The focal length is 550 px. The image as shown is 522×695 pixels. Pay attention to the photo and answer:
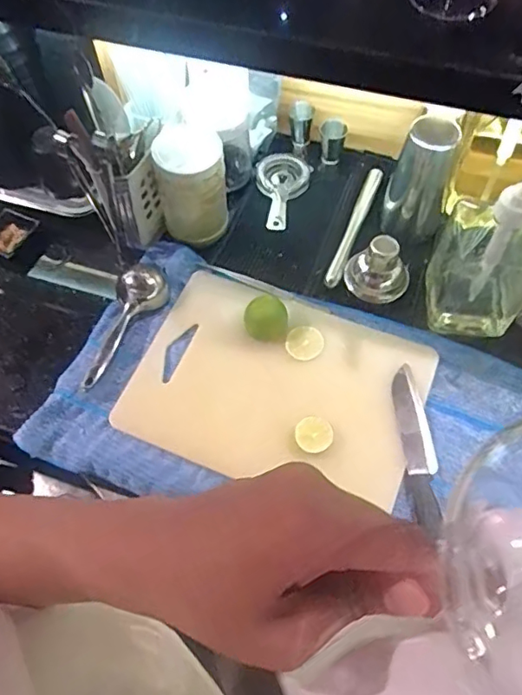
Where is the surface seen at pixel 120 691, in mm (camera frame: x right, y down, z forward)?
(-84, 207, 329)

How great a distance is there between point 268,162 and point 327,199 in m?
0.117

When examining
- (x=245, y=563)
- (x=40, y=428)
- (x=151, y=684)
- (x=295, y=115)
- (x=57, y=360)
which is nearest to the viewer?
(x=245, y=563)

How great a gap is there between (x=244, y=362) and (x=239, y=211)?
25.4 cm

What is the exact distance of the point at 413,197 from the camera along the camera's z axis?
2.419 ft

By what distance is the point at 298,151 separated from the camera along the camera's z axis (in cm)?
86.6

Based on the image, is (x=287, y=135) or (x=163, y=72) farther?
(x=287, y=135)

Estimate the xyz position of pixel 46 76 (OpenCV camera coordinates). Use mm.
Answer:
(-308, -389, 785)

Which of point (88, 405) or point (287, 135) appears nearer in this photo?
point (88, 405)

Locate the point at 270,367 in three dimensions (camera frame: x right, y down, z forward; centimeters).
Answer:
(1.3, 2.6, 69.8)

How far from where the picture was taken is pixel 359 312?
2.390 feet

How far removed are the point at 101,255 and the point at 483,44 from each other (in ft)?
1.913

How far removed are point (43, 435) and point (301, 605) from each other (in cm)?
53.2

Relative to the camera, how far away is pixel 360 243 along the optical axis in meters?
0.778

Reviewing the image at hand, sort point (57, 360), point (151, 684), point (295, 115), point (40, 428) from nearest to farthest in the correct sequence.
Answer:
point (151, 684) → point (40, 428) → point (57, 360) → point (295, 115)

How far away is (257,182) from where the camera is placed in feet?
2.757

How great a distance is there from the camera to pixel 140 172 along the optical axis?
2.305 feet

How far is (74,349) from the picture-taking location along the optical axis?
73.6cm

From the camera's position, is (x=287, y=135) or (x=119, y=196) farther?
(x=287, y=135)

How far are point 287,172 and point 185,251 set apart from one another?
0.706ft

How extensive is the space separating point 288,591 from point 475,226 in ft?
1.744

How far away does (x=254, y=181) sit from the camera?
2.768 feet

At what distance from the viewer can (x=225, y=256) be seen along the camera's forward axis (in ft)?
2.569
